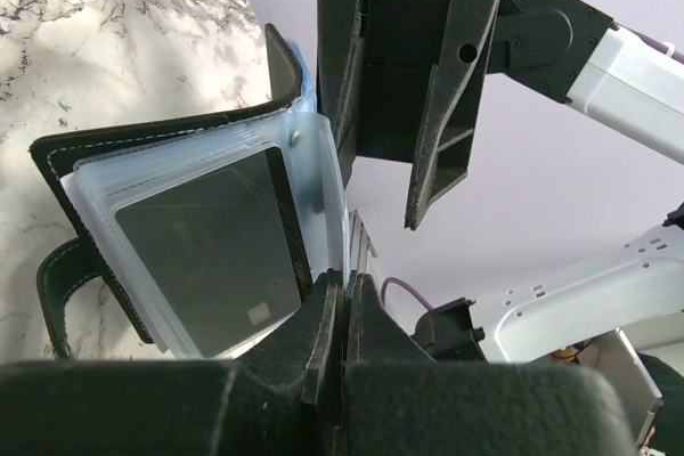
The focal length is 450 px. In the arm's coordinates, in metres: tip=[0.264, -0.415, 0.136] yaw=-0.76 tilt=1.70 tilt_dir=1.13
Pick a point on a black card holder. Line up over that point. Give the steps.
Black card holder: at (76, 261)
Spot straight below the gripper: (62, 374)
Error right in the image ≈ -0.028 m (measured in the arm's xy plane; from this camera angle, the point appears right of the landing spot)
Error up in the image ≈ 0.034 m
Image right, in the arm's axes = (cos(yaw), sin(yaw)) = (cos(-0.76), sin(-0.76)) = (0.725, -0.689)
Image up, in the arm's axes = (-sin(yaw), cos(yaw)) = (0.689, 0.725)
Move = error right × image right + error up × image up = -0.028 × (0.725, -0.689) + 0.034 × (0.689, 0.725) = (0.003, 0.044) m
Goal = tip + move = (0.264, -0.415) + (0.003, 0.044) = (0.267, -0.371) m
Distance to move = √(0.003² + 0.044²) = 0.044 m
Lined up before moving (within 0.02 m)? 0.044 ≥ 0.02, so no
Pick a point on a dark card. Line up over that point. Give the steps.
Dark card: at (217, 238)
Spot straight below the gripper: (62, 374)
Error right in the image ≈ -0.025 m (measured in the arm's xy plane; from this camera angle, the point appears right of the landing spot)
Error up in the image ≈ 0.015 m
Image right, in the arm's axes = (cos(yaw), sin(yaw)) = (cos(-0.76), sin(-0.76)) = (0.725, -0.689)
Image up, in the arm's axes = (-sin(yaw), cos(yaw)) = (0.689, 0.725)
Move = error right × image right + error up × image up = -0.025 × (0.725, -0.689) + 0.015 × (0.689, 0.725) = (-0.008, 0.028) m
Goal = tip + move = (0.264, -0.415) + (-0.008, 0.028) = (0.256, -0.387) m
Distance to move = √((-0.008)² + 0.028²) = 0.029 m
Lined up before moving (within 0.02 m)? 0.029 ≥ 0.02, so no
